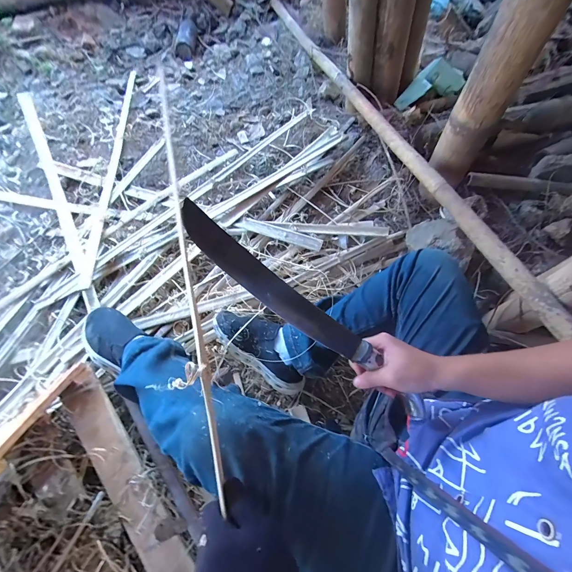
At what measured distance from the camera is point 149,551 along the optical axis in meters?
0.538

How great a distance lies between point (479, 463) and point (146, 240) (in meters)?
0.878

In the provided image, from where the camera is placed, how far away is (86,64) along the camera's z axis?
1.254 meters

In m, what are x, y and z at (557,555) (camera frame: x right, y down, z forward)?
(0.176, 0.174, 0.176)

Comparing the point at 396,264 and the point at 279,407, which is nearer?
the point at 396,264

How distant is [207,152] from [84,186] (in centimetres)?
40.7

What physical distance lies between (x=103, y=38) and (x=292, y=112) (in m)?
0.946

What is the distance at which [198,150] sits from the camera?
103.7 centimetres

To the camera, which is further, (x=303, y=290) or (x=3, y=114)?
(x=3, y=114)

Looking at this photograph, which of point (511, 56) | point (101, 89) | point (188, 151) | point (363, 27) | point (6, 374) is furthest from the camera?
point (101, 89)

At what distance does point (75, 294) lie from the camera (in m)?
0.771

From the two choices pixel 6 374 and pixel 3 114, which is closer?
pixel 6 374

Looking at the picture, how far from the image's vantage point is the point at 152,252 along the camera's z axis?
803 mm

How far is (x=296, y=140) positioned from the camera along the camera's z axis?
1091 millimetres

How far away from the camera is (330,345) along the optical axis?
360 mm

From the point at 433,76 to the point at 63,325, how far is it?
4.527 ft

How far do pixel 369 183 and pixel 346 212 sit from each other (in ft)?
0.523

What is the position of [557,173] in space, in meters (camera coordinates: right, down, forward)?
(0.816, -0.334, 0.843)

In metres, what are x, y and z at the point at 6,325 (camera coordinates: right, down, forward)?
(-0.737, 0.105, 0.777)

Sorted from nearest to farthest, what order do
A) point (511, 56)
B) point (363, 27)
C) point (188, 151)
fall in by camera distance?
point (511, 56), point (363, 27), point (188, 151)

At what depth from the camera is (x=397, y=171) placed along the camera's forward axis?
885 millimetres

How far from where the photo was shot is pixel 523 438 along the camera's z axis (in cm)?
27.7

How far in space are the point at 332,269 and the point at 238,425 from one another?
53.1 centimetres
